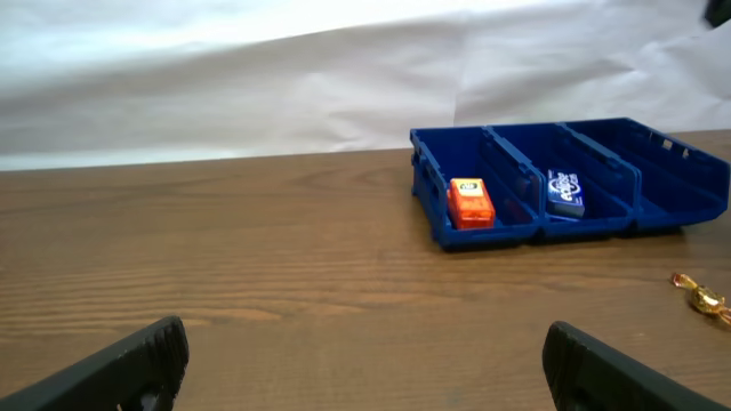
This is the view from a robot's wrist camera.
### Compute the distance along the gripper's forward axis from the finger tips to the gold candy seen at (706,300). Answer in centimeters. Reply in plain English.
Ignoring sideways offset, the gold candy seen at (706,300) is ahead of the fingertips along the gripper's pointing direction by 18.8 centimeters.

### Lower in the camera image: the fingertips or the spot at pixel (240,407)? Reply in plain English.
The spot at pixel (240,407) is lower in the camera image.

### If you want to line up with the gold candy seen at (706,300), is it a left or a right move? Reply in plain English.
With respect to the fingers, the gold candy seen at (706,300) is located on the right.

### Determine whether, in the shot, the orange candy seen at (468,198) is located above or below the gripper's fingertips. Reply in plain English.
The orange candy seen at (468,198) appears above the gripper's fingertips in the shot.

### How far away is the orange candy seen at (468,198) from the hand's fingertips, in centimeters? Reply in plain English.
Measured from the fingertips, the orange candy seen at (468,198) is 32.0 centimeters away.

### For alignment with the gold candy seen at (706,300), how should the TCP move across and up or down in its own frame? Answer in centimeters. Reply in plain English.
The alignment correction needed for the gold candy seen at (706,300) in the gripper's own frame is 28.1 centimeters right and 13.4 centimeters down.

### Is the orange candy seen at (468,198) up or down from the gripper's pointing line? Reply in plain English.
In the end effector's frame, the vertical direction toward the orange candy seen at (468,198) is down.

